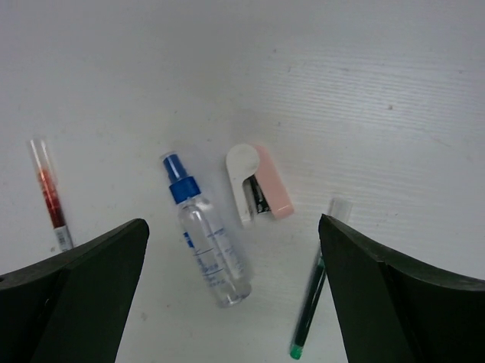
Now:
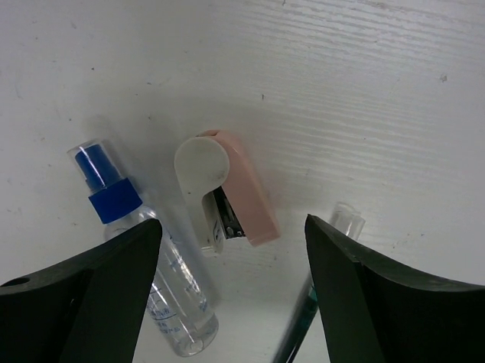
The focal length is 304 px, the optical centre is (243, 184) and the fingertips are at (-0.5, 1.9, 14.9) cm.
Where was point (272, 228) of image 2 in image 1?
[290, 205]
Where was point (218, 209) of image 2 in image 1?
[252, 192]
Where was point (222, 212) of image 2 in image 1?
[255, 194]
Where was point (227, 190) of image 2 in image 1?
[258, 178]
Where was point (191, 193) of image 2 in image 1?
[235, 179]
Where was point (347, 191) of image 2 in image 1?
[339, 183]
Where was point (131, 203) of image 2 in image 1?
[194, 191]
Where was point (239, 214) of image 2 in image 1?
[266, 194]
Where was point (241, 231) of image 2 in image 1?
[267, 207]
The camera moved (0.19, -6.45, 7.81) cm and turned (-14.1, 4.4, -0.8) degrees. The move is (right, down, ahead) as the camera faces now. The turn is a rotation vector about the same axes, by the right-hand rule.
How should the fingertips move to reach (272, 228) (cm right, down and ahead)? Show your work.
Match in image 1: (290, 205)
Lens distortion: small
Corrected for the turn = (290, 205) rotated by (14.1, -4.4, 0.8) degrees = (267, 130)
Shift in y = 130 - 228 = -98 px
Pixels from centre = 130 - 184 = -54 px
Depth = (focal length * move down - pixels from centre * move ahead) / shift = (304 * (-6.45) - (-54) * 7.81) / (-98) = (-1960.8 - (-421.74)) / (-98) = -1539.06 / (-98) = 15.7 cm
Right of the camera = (x - centre x) * depth / focal length = (272 - 243) * 15.7 / 304 = 1.5 cm
Down from the camera = (y - centre y) * depth / focal length = (228 - 184) * 15.7 / 304 = 2.3 cm
From the fingertips = (right, down, depth) - fingertips = (1.5, 2.3, 15.7) - (-0.5, 1.9, 14.9) = (2.0, 0.4, 0.8) cm
Between the fingers? maybe
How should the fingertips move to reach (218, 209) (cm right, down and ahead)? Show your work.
Match in image 1: (252, 192)
Lens distortion: small
Corrected for the turn = (252, 192) rotated by (14.1, -4.4, 0.8) degrees = (229, 116)
Shift in y = 116 - 209 = -93 px
Pixels from centre = 116 - 184 = -68 px
Depth = (focal length * move down - pixels from centre * move ahead) / shift = (304 * (-6.45) - (-68) * 7.81) / (-93) = (-1960.8 - (-531.08)) / (-93) = -1429.72 / (-93) = 15.4 cm
Right of the camera = (x - centre x) * depth / focal length = (218 - 243) * 15.4 / 304 = -1.3 cm
Down from the camera = (y - centre y) * depth / focal length = (209 - 184) * 15.4 / 304 = 1.3 cm
From the fingertips = (right, down, depth) - fingertips = (-1.3, 1.3, 15.4) - (-0.5, 1.9, 14.9) = (-0.8, -0.6, 0.5) cm
Between the fingers? maybe
